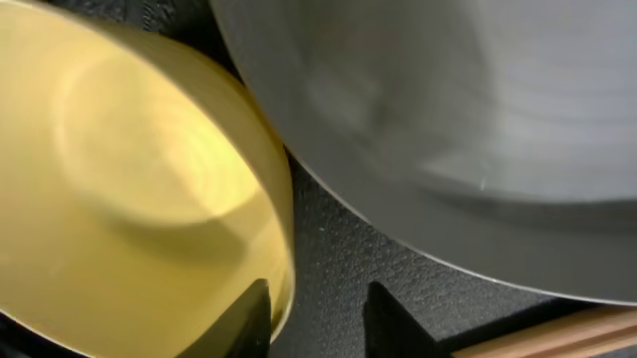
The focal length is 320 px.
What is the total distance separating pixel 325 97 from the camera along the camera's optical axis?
102mm

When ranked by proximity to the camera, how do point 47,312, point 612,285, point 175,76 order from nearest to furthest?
1. point 175,76
2. point 612,285
3. point 47,312

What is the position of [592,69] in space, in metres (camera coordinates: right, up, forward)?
(0.069, 0.027, 0.079)

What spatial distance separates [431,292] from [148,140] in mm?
125

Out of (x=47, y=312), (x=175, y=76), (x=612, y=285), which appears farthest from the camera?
(x=47, y=312)

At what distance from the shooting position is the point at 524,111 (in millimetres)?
88

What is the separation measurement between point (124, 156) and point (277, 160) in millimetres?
79

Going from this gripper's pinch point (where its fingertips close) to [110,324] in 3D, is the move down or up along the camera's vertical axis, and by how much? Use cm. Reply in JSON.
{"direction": "down", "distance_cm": 2.2}

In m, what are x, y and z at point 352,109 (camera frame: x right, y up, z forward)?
(0.012, 0.021, 0.101)

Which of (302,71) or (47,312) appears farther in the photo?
(47,312)

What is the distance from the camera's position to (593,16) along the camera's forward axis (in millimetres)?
75

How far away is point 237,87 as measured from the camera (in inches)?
3.93

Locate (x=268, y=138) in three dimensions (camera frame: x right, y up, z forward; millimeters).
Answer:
(-14, 12, 95)

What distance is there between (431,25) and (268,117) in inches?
2.02

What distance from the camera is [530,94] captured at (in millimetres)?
86

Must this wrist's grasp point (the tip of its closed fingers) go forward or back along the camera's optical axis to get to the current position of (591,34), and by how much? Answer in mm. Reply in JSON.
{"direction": "back", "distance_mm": 18}

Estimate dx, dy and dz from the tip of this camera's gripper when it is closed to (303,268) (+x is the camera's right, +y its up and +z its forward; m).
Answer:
(-0.005, -0.003, 0.043)

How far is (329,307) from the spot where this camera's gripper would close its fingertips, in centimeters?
5.3

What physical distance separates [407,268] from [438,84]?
0.068 meters

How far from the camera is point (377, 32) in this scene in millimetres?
91

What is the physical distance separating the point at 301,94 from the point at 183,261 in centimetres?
9.0

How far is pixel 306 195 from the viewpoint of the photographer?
0.122m

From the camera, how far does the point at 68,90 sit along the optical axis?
0.388 ft

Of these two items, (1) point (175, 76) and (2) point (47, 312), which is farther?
(2) point (47, 312)

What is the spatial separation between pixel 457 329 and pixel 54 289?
158mm

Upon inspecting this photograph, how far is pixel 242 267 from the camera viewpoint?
0.128 meters

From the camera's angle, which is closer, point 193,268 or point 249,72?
point 249,72
